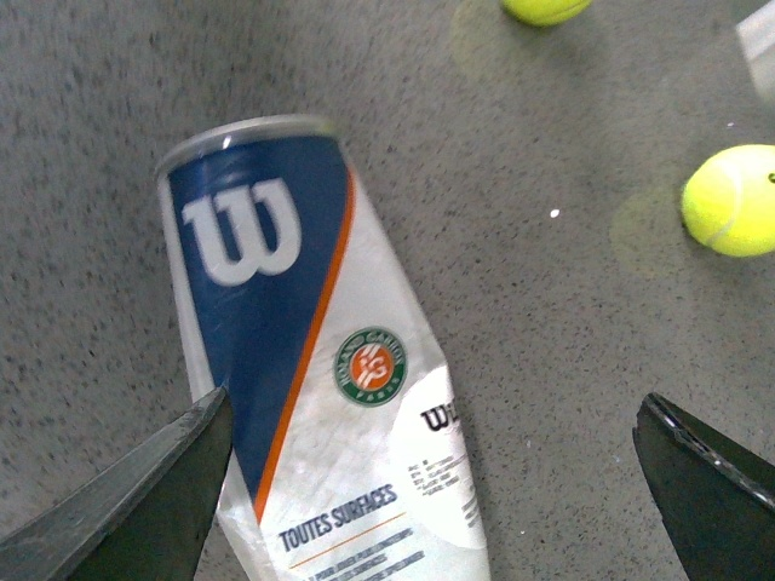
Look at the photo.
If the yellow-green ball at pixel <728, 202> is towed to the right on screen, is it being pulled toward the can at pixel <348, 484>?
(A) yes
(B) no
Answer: (B)
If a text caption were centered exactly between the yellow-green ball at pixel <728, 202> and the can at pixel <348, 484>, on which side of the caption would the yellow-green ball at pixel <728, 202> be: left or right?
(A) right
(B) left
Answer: (A)
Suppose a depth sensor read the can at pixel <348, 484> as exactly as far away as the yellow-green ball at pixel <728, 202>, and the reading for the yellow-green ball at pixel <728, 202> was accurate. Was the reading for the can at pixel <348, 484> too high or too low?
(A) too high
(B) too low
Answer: (A)
